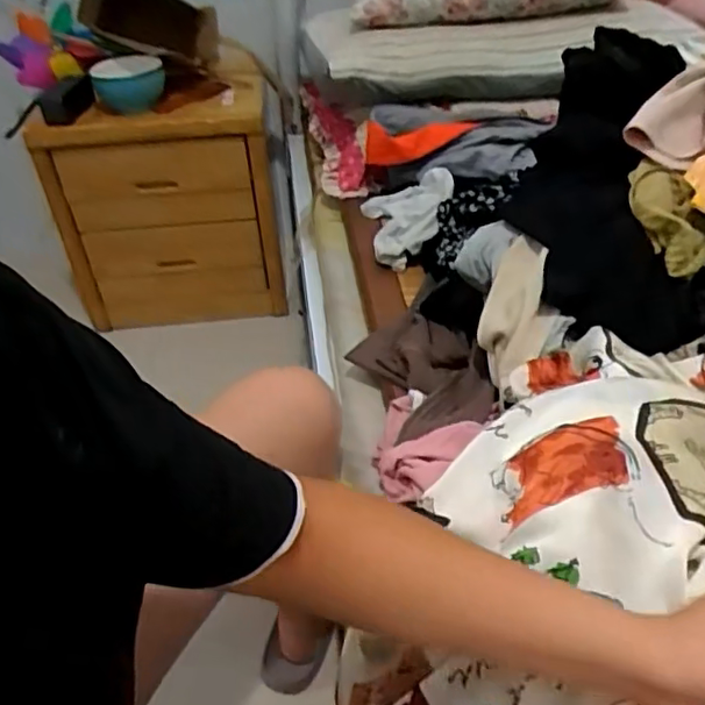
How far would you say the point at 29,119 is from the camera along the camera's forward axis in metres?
1.28

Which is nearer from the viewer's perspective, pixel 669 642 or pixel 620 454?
pixel 669 642

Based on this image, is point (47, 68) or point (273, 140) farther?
point (273, 140)

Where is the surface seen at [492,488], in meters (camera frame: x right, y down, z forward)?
(0.118, 0.114, 0.556)

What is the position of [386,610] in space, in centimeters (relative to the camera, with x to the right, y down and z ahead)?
(2.1, 16.1, 41.3)

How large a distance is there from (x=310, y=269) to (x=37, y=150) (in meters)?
0.62

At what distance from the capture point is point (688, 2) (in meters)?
1.28

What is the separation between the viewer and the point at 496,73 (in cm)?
110.5

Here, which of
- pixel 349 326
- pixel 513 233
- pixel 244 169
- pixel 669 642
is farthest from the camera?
pixel 244 169

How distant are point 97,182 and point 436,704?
117.6 centimetres

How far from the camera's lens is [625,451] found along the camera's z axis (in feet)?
1.73

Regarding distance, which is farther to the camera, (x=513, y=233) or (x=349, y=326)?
(x=349, y=326)

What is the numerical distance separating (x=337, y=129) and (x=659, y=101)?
0.69 meters

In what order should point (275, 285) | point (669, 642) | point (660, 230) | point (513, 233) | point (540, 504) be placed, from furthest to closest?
point (275, 285) > point (513, 233) > point (660, 230) > point (540, 504) > point (669, 642)

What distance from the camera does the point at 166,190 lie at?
4.392ft

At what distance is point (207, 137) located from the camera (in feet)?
4.14

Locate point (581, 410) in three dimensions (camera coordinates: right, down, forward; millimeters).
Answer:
(192, 48, 555)

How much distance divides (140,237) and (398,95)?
639 mm

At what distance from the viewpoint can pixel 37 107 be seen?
1257 millimetres

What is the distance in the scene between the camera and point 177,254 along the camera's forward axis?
1447 millimetres

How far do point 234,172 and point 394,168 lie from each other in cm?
38.6

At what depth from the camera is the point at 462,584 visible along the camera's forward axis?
15.91 inches

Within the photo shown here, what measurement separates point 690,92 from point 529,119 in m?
0.45
